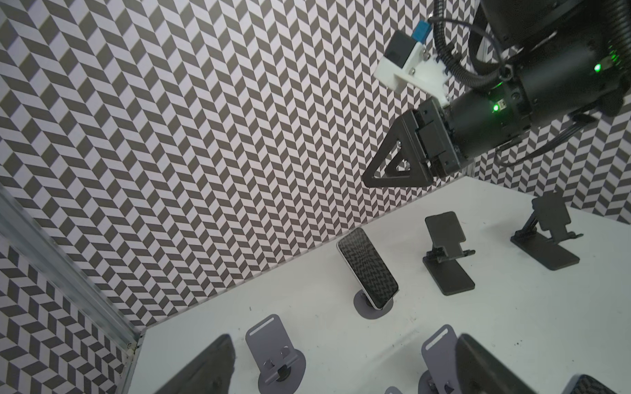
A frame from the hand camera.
Say the depth of the surface at (371, 99). [centimeters] Format: JSON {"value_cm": 64.1}
Quick check: how far is the surface at (599, 203) from the surface at (371, 99)? [centimeters] Format: JSON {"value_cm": 64.5}
What's the camera depth reading for the surface at (517, 28)? [centimeters] Format: JSON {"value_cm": 15.4}
Looking at this photo, what's the depth of the surface at (157, 28)? [centimeters] Format: JSON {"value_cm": 45.0}
I need to know which is nearer the camera, the surface at (564, 282) or the surface at (599, 203). Format: JSON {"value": "surface at (564, 282)"}
